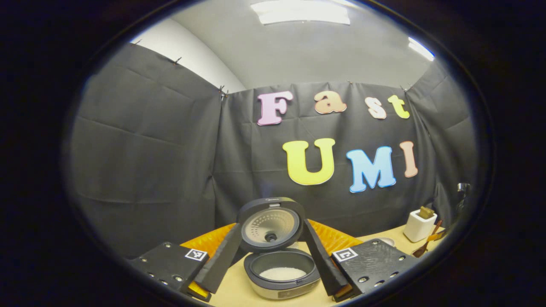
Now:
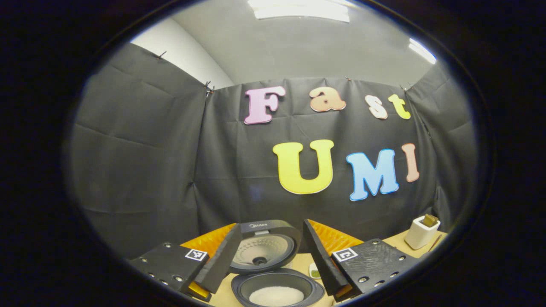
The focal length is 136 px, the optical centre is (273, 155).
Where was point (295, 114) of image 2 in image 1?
[302, 116]
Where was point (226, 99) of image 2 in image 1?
[240, 103]
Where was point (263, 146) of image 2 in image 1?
[274, 144]
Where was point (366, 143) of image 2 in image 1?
[365, 141]
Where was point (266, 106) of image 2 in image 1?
[276, 109]
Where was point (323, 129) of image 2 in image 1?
[326, 129]
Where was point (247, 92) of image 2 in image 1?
[259, 96]
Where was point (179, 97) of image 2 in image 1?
[198, 101]
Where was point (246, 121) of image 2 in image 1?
[259, 122]
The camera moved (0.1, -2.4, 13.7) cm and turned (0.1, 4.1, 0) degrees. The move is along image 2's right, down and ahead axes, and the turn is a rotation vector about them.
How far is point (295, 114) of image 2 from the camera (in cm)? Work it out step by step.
Match in image 1: (302, 116)
Lens distortion: too large to triangulate
Depth ~ 87.3 cm
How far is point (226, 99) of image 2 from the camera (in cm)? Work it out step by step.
Match in image 1: (240, 103)
Lens distortion: too large to triangulate
Depth ~ 103.4 cm
